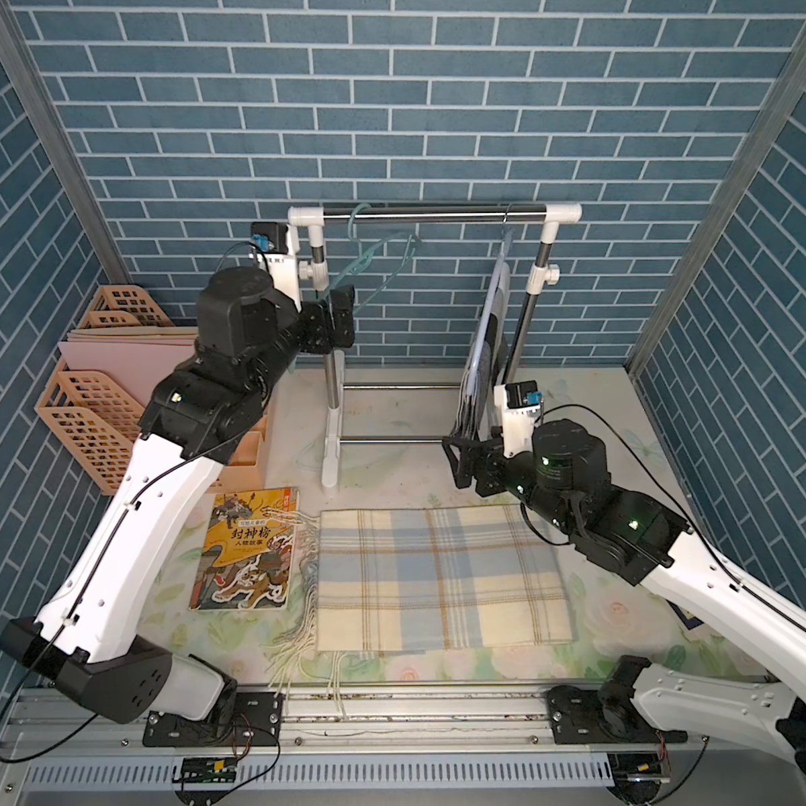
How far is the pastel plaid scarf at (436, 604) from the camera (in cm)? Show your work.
Edge pixels: (304, 609), (569, 599)
Real size ≈ 45.7 cm
Size in pixels = √((569 - 304)² + (609 - 599)²) = 265 px
Focal length ≈ 490 px
Depth = focal length × real size / size in pixels = 490 × 45.7 / 265 = 84.5 cm
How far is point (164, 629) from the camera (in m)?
0.845
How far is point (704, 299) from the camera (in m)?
1.019
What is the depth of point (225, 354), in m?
0.439
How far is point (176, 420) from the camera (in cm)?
42.5
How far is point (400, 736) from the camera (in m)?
0.742
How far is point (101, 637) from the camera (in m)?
0.385
